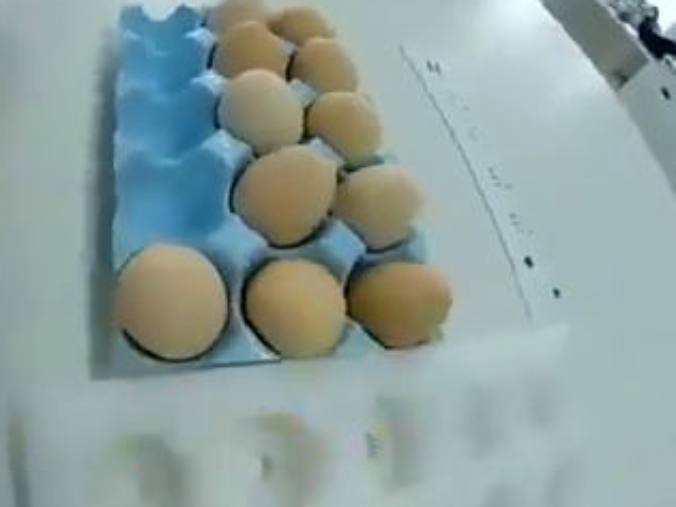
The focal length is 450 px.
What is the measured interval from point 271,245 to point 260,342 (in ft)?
0.146

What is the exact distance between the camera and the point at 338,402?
0.558 ft

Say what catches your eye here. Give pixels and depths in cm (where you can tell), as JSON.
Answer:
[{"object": "clear plastic tray", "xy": [385, 484]}, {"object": "blue egg tray", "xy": [170, 119], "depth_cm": 21.1}]

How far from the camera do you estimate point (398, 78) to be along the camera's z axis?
1.198ft

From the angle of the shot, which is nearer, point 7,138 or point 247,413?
point 247,413

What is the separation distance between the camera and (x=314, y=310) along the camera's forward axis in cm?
17.2

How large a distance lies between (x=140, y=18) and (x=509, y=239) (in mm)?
290

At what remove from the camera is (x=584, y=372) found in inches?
11.80

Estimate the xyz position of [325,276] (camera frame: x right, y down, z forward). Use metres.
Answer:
(-0.005, 0.009, 0.183)

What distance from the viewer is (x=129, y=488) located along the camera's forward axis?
121mm

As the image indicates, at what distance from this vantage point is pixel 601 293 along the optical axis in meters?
0.360

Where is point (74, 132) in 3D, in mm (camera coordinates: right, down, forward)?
(-140, -75, 216)

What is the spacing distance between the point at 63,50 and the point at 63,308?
194 millimetres

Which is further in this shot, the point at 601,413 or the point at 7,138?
the point at 601,413

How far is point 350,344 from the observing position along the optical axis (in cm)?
18.4

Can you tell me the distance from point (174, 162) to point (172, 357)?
0.303 ft

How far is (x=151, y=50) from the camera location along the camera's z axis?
23.3 centimetres

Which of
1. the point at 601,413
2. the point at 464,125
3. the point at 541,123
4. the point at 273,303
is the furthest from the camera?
the point at 541,123
